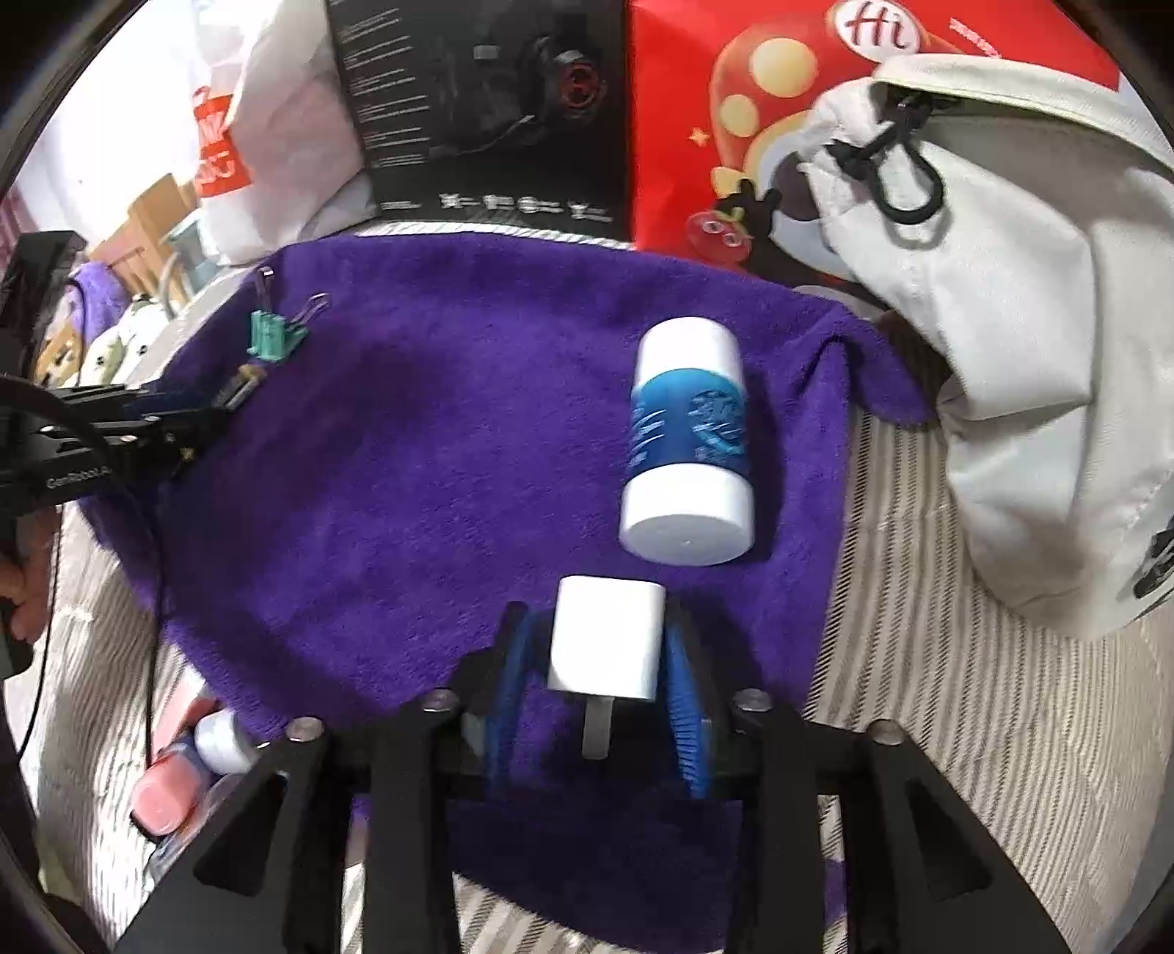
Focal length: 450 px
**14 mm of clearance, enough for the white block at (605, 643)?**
No

